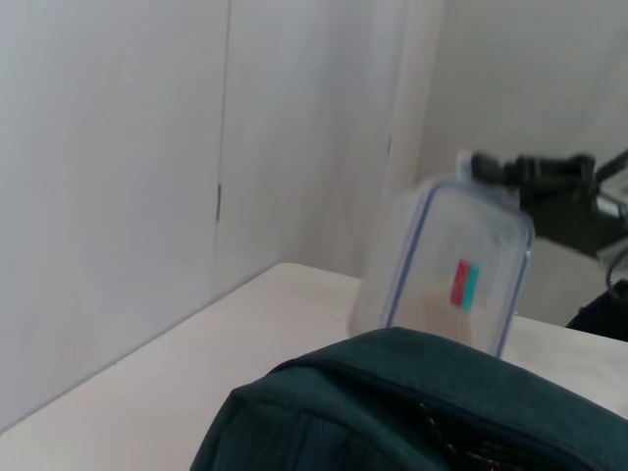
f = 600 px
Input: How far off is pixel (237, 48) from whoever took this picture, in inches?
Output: approx. 25.3 in
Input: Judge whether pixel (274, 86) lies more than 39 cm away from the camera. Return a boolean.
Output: true
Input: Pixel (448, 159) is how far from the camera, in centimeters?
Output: approx. 167.3 cm
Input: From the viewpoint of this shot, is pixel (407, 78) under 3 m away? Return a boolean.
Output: true
